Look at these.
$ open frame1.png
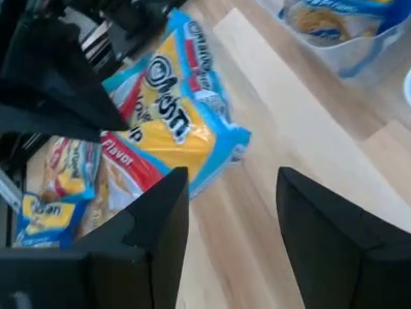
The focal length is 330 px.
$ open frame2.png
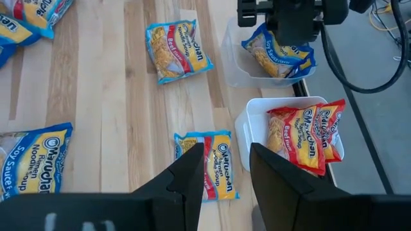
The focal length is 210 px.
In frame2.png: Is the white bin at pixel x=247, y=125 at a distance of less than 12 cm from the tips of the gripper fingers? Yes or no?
no

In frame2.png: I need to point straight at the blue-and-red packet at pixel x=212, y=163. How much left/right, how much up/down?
left 0.6 cm, down 15.6 cm

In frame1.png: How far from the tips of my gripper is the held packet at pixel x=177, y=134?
approx. 8.8 cm

